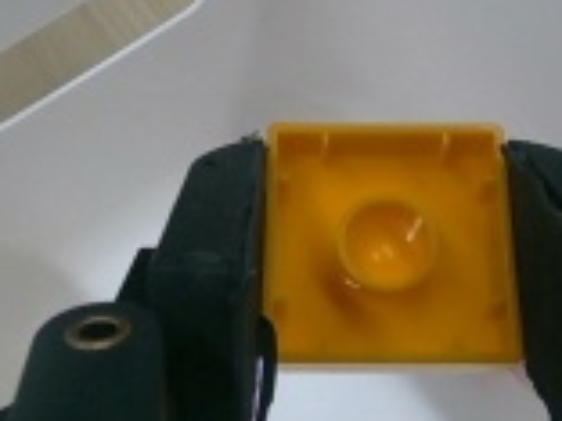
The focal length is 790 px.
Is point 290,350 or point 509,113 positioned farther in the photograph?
point 509,113

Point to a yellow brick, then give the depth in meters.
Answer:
(383, 250), 0.089 meters

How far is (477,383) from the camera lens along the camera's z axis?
0.260 m

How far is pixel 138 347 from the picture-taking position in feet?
0.206

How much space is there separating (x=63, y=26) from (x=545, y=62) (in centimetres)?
22.4

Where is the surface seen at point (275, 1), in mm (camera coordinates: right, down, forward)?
(-1, -67, 246)

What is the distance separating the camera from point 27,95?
1.083 feet

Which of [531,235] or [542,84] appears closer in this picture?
[531,235]

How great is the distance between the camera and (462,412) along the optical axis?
0.844 feet

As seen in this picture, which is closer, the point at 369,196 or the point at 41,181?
the point at 369,196

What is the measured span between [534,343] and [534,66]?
0.453ft

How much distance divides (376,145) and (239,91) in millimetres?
186

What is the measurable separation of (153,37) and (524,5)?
106 mm

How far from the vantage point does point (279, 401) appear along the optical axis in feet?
0.866

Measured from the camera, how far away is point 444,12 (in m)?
0.220

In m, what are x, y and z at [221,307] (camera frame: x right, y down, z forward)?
(-0.005, 0.008, 0.067)

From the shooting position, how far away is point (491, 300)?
89 millimetres

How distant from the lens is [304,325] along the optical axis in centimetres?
8.8
